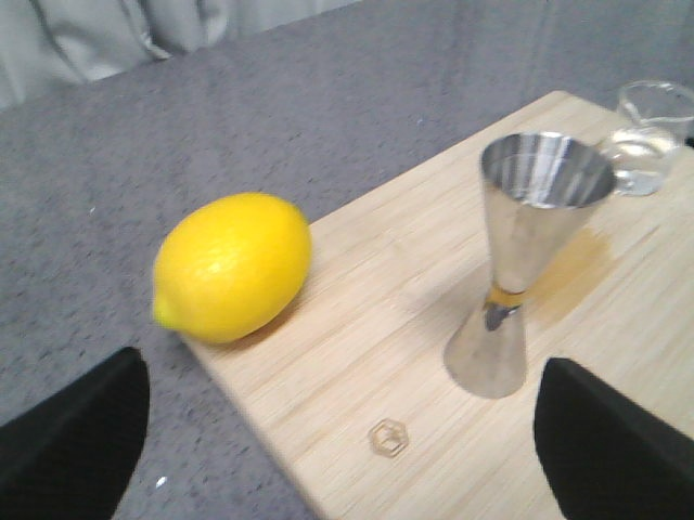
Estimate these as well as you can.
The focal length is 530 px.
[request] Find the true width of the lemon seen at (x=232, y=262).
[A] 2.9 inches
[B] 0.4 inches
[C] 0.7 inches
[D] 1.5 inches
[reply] [A]
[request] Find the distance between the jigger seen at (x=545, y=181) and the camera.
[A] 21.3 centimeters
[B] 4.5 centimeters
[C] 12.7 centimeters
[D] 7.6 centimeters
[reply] [A]
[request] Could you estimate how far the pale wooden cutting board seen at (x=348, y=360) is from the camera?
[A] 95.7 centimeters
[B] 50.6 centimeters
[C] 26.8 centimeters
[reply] [C]
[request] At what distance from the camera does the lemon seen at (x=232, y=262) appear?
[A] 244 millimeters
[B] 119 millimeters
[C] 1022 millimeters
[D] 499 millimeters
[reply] [A]
